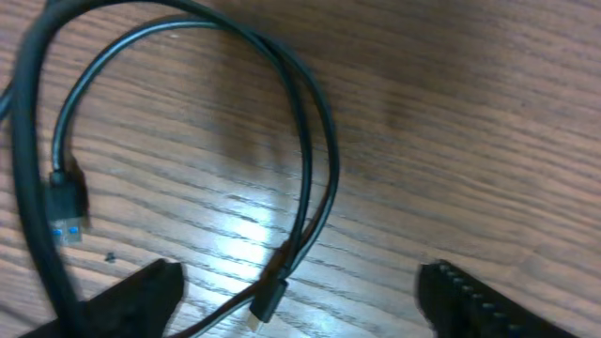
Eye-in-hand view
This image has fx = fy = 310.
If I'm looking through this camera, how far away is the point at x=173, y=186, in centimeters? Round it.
I'd estimate 15 cm.
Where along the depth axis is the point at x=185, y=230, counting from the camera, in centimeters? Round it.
15 cm, roughly.
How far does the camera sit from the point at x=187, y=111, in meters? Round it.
The depth is 0.14 m.
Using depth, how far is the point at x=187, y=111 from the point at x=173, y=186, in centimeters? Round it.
Close to 4 cm.
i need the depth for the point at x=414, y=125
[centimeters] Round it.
Somewhere near 14 cm.
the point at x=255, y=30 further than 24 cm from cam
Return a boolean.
False
